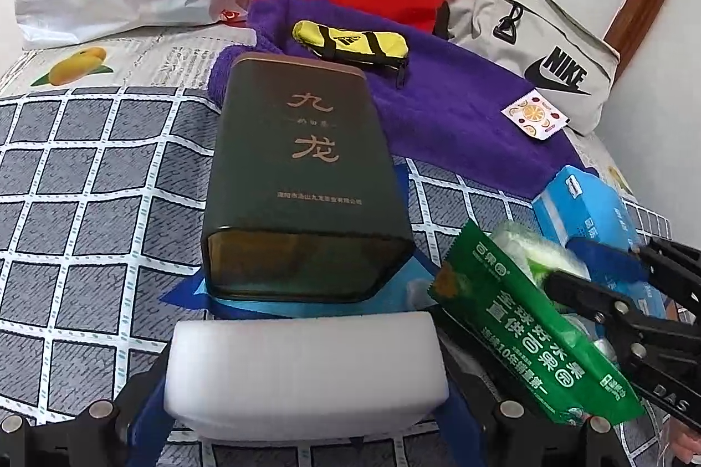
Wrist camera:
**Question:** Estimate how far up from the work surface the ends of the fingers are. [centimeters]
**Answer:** 2.1 cm

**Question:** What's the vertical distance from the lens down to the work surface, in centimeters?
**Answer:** 14.8 cm

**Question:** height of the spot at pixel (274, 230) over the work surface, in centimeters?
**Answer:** 5.6 cm

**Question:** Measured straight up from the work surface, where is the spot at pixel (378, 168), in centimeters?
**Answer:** 5.8 cm

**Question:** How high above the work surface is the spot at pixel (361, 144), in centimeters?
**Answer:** 5.9 cm

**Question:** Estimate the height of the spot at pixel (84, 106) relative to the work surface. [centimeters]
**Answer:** 1.7 cm

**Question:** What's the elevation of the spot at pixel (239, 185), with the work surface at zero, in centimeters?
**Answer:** 5.8 cm

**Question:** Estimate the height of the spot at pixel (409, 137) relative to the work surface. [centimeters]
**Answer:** 2.0 cm

